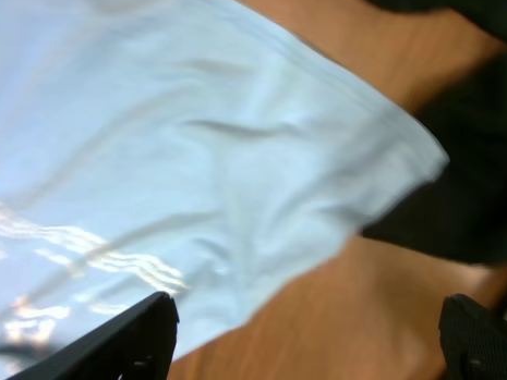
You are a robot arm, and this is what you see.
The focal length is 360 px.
How far apart sideways are the gripper tips and the fabric at pixel (185,156), and in what direction?
a. left by 10.1 centimetres
b. right by 10.1 centimetres
=> a. left by 10.1 centimetres
how far ahead along the gripper direction is the fabric at pixel (185,156)
a. 20.0 centimetres
b. 9.9 centimetres
=> a. 20.0 centimetres
